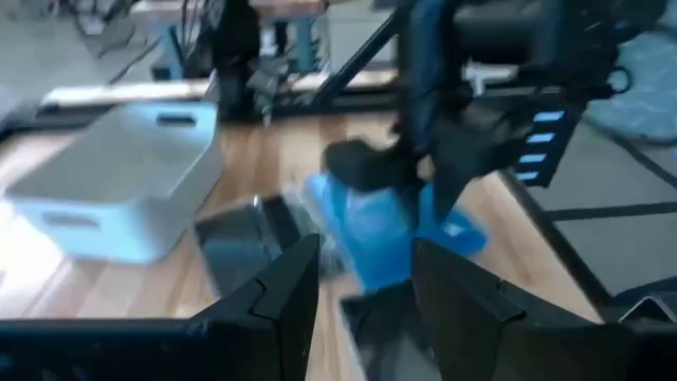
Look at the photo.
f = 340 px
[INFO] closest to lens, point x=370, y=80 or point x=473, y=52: Point x=473, y=52.
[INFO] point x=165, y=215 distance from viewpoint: 345 millimetres.
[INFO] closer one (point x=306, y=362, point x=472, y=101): Point x=306, y=362.
